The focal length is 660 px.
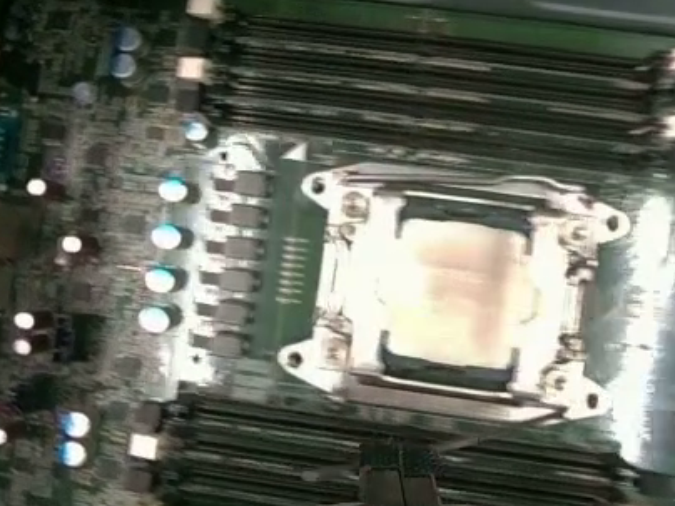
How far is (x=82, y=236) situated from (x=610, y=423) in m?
0.179

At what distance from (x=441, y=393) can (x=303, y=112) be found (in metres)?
0.101

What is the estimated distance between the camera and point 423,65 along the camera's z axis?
0.693 ft

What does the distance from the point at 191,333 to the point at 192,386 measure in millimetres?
17

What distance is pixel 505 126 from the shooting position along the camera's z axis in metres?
0.212

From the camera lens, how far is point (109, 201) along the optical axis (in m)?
0.223

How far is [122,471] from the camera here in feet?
0.728

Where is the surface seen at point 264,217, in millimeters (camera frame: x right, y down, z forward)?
(-24, -12, 216)

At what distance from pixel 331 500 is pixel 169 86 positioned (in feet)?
0.477

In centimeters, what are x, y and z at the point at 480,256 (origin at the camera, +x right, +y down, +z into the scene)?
(4.5, 0.1, 20.5)

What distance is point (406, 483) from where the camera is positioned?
137 millimetres

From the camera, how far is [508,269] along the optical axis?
20.5cm

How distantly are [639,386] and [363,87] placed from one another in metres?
0.131

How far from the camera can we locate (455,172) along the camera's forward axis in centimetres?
21.2

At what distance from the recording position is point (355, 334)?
211mm

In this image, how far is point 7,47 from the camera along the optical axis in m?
0.206

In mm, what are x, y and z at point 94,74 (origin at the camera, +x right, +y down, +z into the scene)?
(-83, -61, 224)
